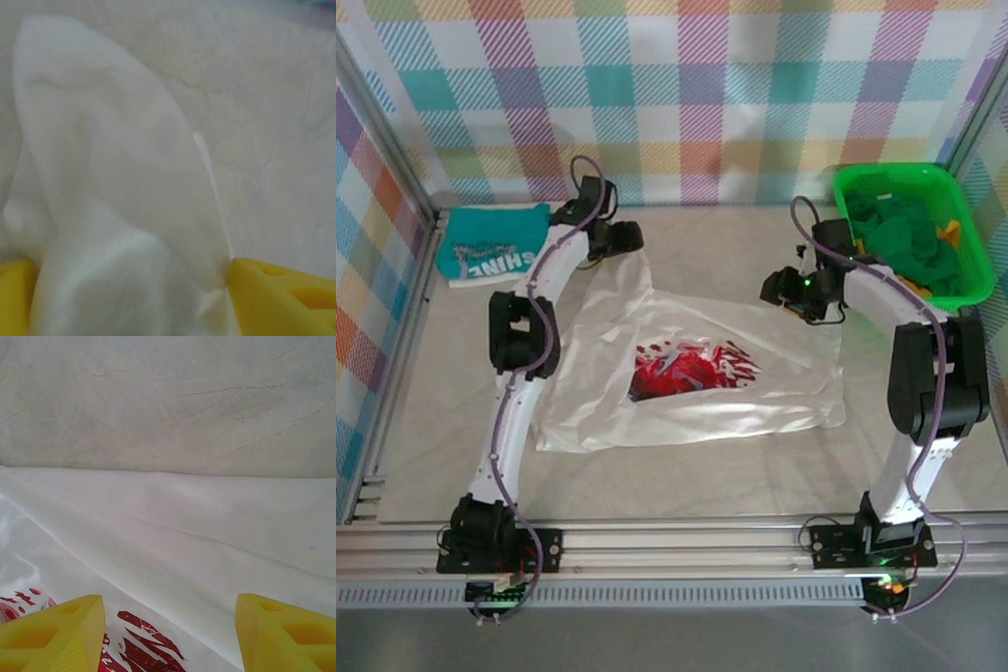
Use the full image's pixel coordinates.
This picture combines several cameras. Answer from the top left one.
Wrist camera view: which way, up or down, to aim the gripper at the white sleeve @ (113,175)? up
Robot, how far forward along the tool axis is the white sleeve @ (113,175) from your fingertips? roughly 1.9 cm
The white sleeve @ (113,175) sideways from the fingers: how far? 0.7 cm to the left
